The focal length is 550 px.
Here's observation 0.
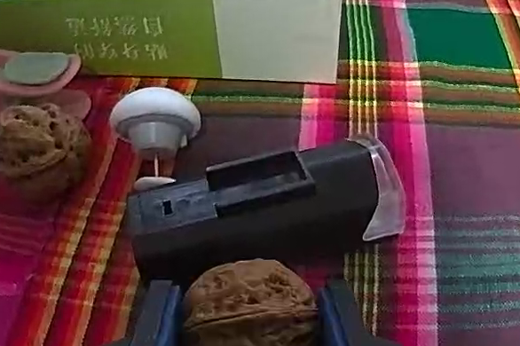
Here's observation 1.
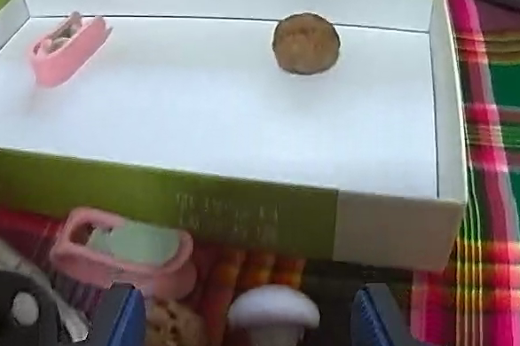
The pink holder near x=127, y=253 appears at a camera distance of 16.0 centimetres.
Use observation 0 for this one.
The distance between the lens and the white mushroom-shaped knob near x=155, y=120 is 14.7 centimetres.
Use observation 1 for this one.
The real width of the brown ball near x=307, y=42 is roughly 3.0 centimetres.
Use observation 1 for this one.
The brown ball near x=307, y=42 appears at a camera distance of 23.3 centimetres.
